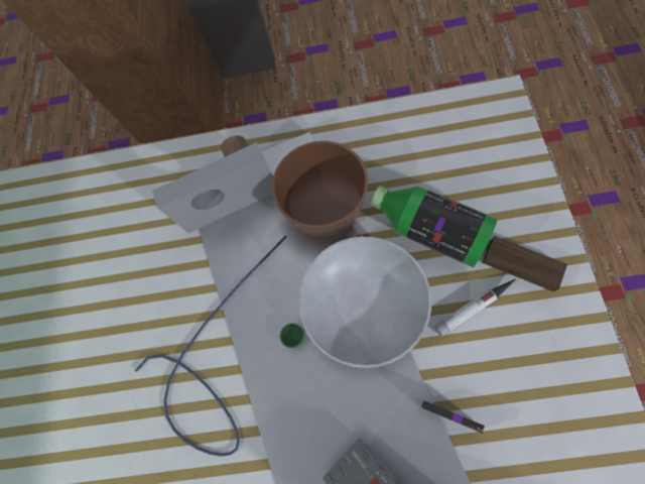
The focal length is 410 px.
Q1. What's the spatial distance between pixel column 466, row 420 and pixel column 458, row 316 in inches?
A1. 4.8 inches

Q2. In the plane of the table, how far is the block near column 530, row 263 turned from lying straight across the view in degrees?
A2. 27°

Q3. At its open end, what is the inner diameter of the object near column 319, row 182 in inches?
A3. 4.9 inches

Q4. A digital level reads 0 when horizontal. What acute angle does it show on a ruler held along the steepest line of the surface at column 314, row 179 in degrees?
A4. 0°

